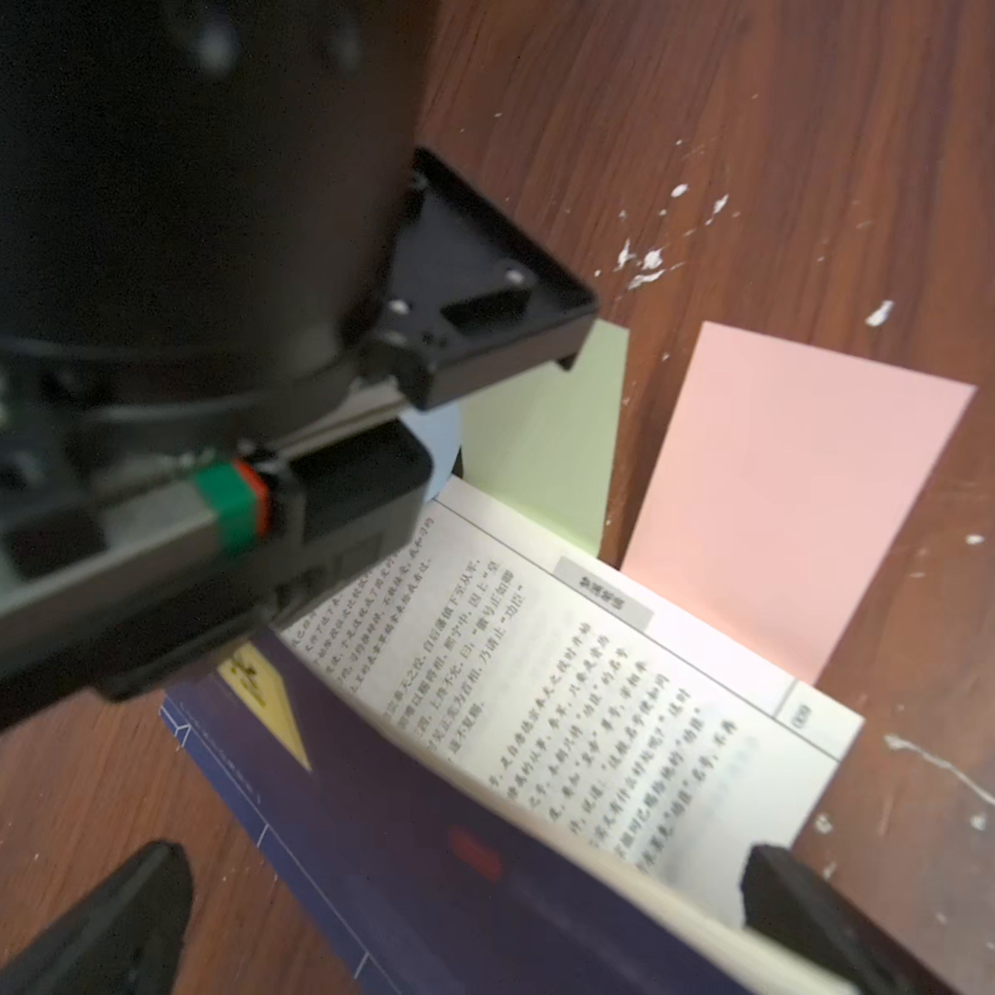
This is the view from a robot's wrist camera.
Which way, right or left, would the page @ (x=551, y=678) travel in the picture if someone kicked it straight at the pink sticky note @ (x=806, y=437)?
Right.

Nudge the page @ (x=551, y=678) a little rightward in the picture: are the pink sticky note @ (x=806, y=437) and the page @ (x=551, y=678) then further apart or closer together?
Closer together.

